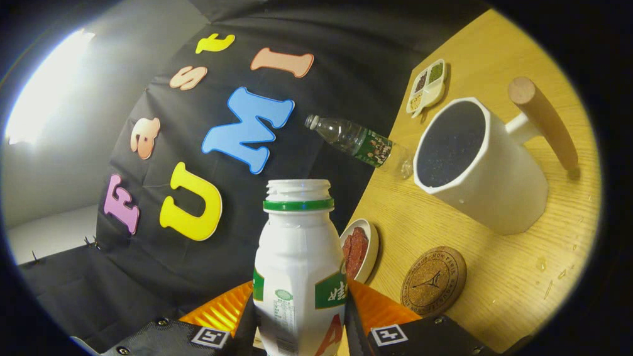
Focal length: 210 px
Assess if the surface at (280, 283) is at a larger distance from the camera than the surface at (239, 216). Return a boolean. false
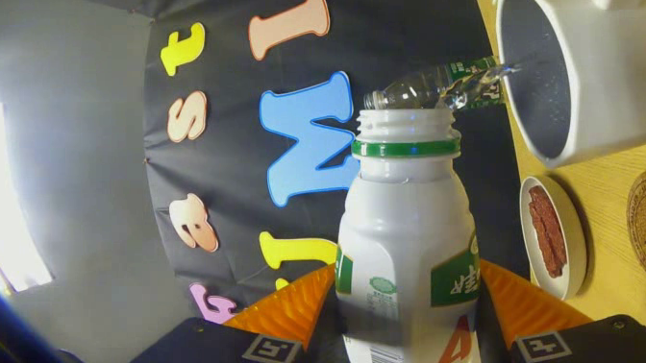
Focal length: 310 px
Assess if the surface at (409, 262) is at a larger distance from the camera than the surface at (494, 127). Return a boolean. false
